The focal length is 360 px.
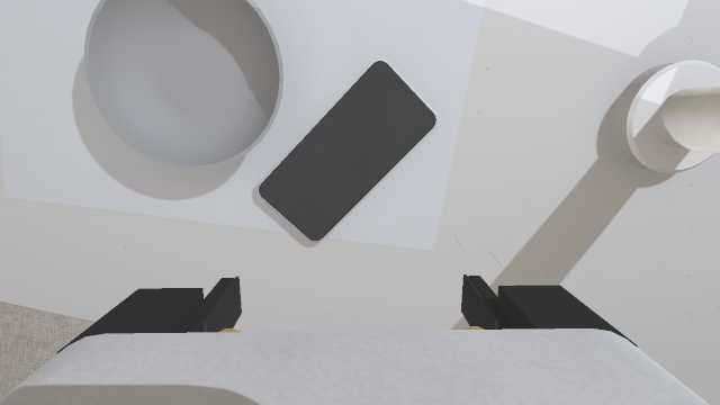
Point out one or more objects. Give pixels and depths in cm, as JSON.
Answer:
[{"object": "bowl", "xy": [185, 77], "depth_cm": 28.8}, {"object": "phone", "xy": [348, 151], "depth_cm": 30.2}]

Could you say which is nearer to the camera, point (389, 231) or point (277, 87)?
point (277, 87)

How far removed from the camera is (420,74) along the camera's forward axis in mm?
298

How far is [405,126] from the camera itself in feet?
0.982

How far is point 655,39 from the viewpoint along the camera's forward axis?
0.298 meters

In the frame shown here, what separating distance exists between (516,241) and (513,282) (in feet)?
0.137

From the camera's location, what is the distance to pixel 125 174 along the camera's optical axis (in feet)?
1.014

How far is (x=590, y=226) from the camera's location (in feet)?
1.099

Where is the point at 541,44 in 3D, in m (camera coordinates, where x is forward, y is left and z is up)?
(0.296, -0.148, 0.129)

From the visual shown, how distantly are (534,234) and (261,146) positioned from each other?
10.14 inches

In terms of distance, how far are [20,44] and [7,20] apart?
0.018 metres

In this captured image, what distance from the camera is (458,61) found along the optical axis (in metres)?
0.296

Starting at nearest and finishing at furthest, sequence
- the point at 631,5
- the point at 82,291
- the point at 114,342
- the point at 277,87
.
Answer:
1. the point at 114,342
2. the point at 277,87
3. the point at 631,5
4. the point at 82,291

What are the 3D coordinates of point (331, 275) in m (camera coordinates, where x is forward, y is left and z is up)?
(0.338, 0.027, -0.067)

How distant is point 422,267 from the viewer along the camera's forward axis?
33.9 centimetres

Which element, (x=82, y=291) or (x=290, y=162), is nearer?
(x=290, y=162)

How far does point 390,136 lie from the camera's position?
0.987ft

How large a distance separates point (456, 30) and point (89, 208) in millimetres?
343
